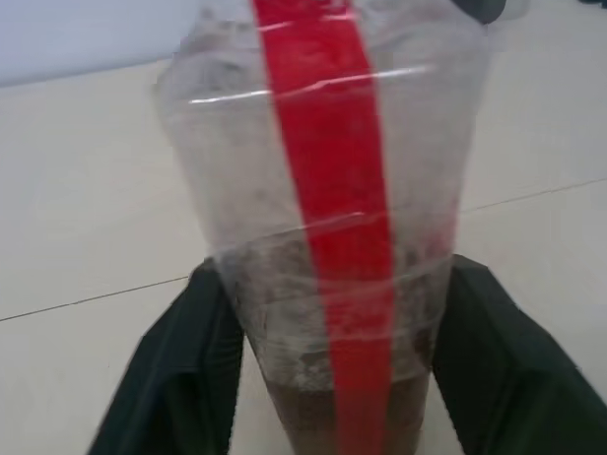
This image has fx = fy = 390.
Operator: How far does the camera sit from point (323, 365)? Roughly is fine. Don't use digits.
Robot: Seven centimetres.
Operator: Distance from camera: which is greater, point (107, 294) or point (287, 287)?
Robot: Point (107, 294).
Operator: I want to know how far point (582, 380) is from the camera. Roughly is fine. Don't use digits.
Robot: Six centimetres.
